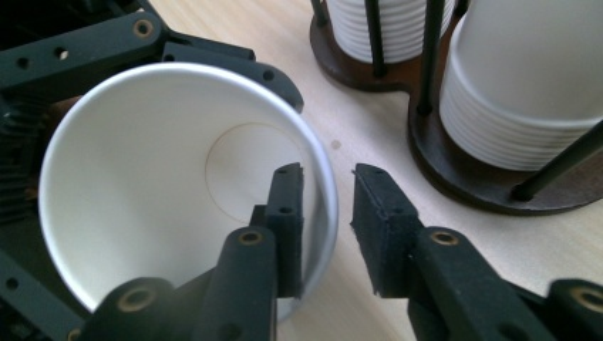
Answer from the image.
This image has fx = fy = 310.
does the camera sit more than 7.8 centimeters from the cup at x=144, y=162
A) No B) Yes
B) Yes
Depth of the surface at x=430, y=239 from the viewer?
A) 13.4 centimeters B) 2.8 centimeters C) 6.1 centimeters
C) 6.1 centimeters
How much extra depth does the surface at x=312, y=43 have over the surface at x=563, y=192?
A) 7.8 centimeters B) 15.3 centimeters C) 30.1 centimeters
A) 7.8 centimeters
